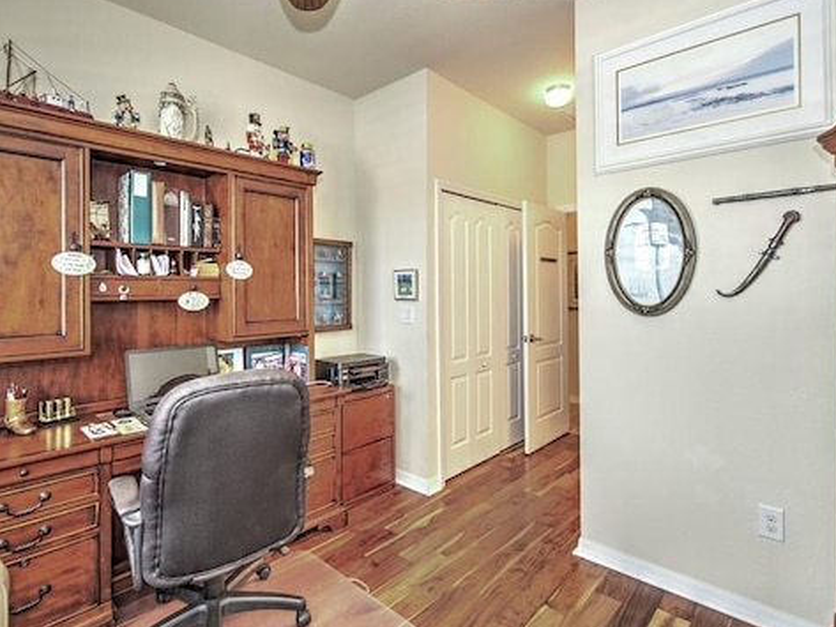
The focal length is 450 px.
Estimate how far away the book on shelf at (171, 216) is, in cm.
231.4
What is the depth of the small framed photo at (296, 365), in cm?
281.1
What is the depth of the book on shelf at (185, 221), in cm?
233.0
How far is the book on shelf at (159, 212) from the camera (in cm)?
225.0
